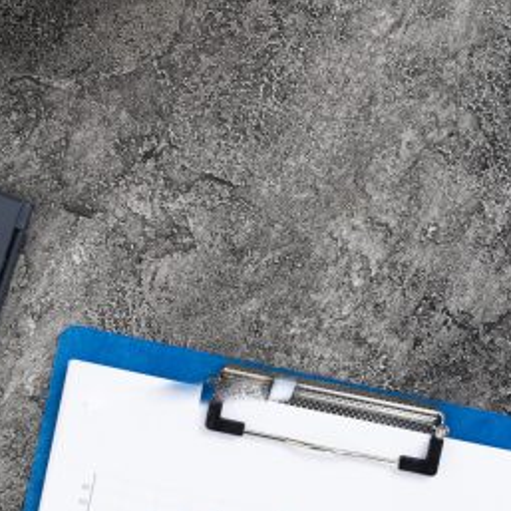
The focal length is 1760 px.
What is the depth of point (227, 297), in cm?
74.8
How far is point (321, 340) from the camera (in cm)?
75.0
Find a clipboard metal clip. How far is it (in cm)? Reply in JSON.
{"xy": [327, 406], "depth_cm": 73.4}
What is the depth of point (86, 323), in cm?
74.4
